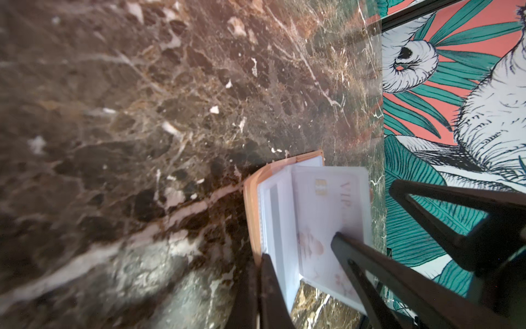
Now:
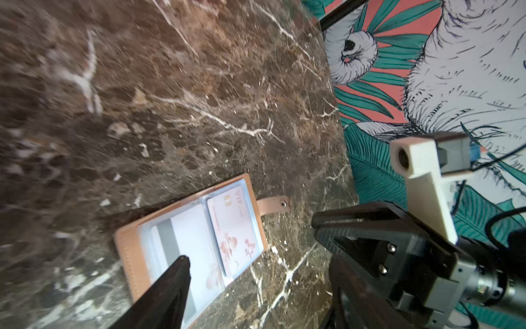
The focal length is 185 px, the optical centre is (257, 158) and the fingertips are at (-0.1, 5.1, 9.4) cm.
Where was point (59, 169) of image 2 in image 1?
[179, 40]
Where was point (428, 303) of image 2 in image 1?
out of view
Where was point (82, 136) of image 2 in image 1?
[206, 14]
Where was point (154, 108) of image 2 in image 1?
[267, 23]
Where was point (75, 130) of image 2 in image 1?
[201, 2]
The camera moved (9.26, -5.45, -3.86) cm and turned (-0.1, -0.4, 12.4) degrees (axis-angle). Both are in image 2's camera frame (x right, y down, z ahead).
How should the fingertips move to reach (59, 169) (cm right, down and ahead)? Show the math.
In image 1: (179, 40)
Lens distortion: small
Without the rotation = (179, 40) rotated by (0.1, 0.4, -12.4) degrees = (157, 59)
Disparity in y = 59 − 169 = -110 px
Pixels from centre = 59 − 158 = -99 px
Depth = (focal length × move down − pixels from centre × move ahead) ÷ disparity = (185 × (-5.45) − (-99) × (-3.86)) ÷ (-110) = (-1008.25 − 382.14) ÷ (-110) = -1390.39 ÷ (-110) = 12.6 cm
Right of the camera = (x − centre x) × depth ÷ focal length = (59 − 257) × 12.6 ÷ 185 = -13.5 cm
Down from the camera = (y − centre y) × depth ÷ focal length = (169 − 158) × 12.6 ÷ 185 = 0.7 cm
From the fingertips = (right, down, depth) − fingertips = (-13.5, 0.7, 12.6) − (-0.1, 5.1, 9.4) = (-13.4, -4.4, 3.2) cm
If I closed now, would that point be between the fingertips? no
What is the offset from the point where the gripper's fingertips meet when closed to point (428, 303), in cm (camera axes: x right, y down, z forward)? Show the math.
In image 1: out of view, so can't triangulate
Depth by eye ≈ 14.5 cm
Right of the camera ≈ 13.4 cm
Down from the camera ≈ 10.6 cm
From the fingertips = (right, down, depth) − fingertips = (13.4, 10.6, 14.5) − (-0.1, 5.1, 9.4) = (13.5, 5.5, 5.1) cm
If I closed now, would that point be between the fingertips? no
